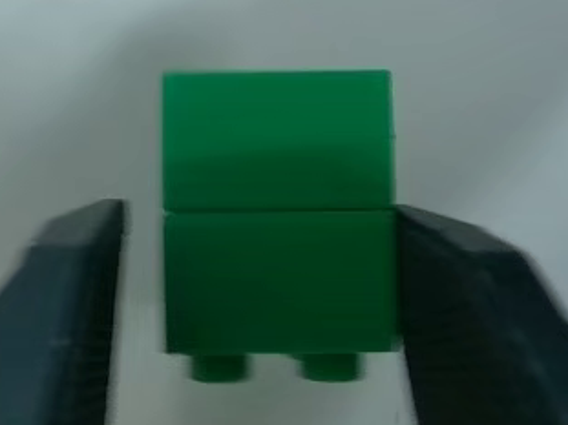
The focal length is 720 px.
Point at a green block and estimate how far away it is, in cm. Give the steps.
Position in the image: (252, 141)
Endpoints: (162, 143), (391, 139)
Apparent span = sqrt((391 - 162)^2 + (143 - 139)^2) = 229 px
Real span ≈ 3.1 cm
Depth = focal length * real span / apparent span = 720 * 3.1 / 229 = 9.7 cm
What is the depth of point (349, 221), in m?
0.10
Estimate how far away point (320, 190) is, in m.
0.10
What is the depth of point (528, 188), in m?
0.15
